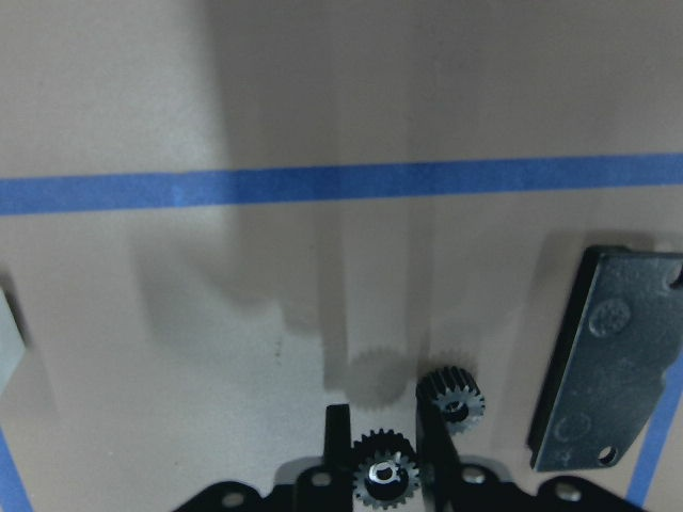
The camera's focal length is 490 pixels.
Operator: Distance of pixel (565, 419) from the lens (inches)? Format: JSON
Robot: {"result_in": 6.9}
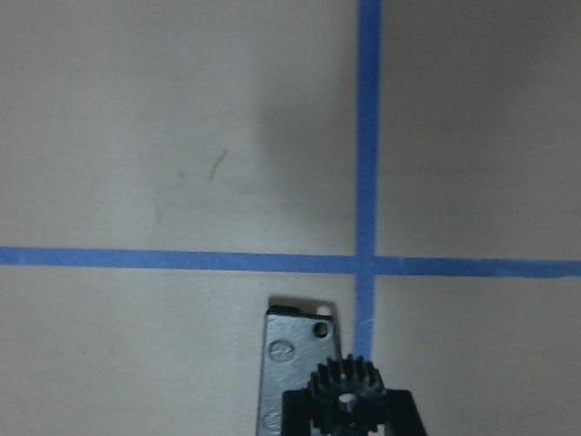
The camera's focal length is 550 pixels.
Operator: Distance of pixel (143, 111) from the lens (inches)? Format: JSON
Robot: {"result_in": 9.9}
